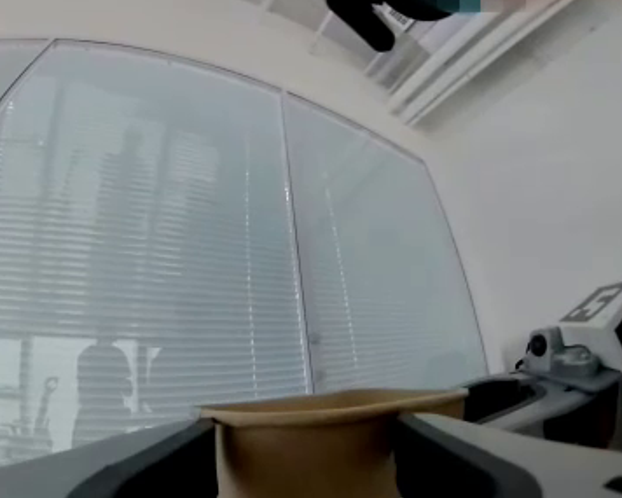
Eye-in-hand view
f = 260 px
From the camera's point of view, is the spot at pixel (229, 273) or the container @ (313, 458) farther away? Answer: the spot at pixel (229, 273)
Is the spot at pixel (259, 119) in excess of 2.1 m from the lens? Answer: no
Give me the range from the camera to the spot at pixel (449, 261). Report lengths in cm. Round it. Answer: 142 cm
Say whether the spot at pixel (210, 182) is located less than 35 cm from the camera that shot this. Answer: no
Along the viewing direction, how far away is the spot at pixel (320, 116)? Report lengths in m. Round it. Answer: 1.36 m
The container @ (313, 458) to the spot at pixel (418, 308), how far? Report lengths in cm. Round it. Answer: 113 cm
